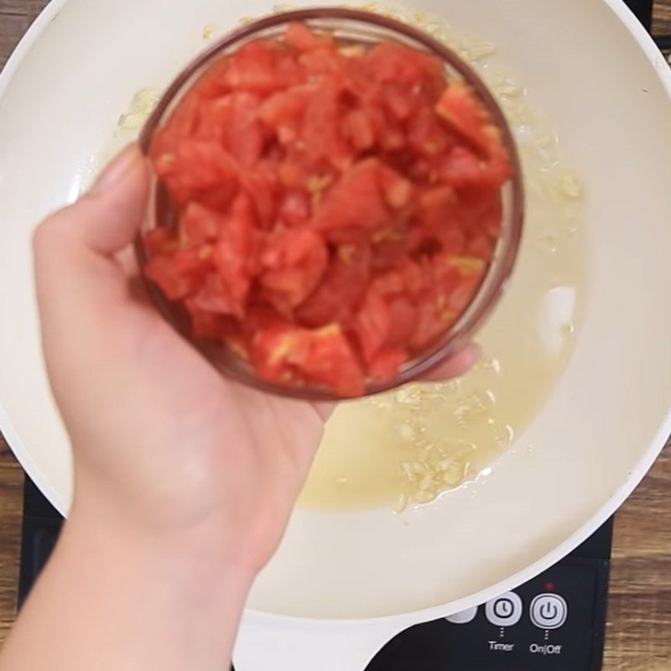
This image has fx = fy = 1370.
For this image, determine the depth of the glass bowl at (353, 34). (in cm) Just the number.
42.0
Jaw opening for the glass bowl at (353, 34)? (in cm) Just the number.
11.5
